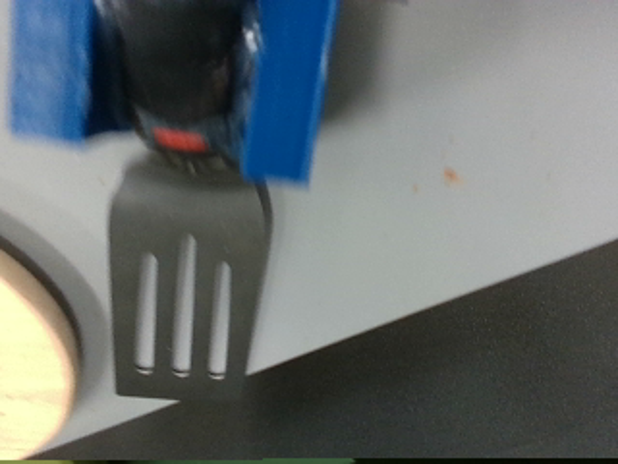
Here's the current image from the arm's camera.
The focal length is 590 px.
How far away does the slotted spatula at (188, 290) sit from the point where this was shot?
~179 mm
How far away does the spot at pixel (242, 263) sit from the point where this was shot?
~170 mm
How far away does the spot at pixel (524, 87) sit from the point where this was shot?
~147 mm
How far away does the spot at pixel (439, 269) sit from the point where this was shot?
~177 mm
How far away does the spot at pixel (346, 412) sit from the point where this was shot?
~300 mm
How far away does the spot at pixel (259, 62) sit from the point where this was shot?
~96 mm
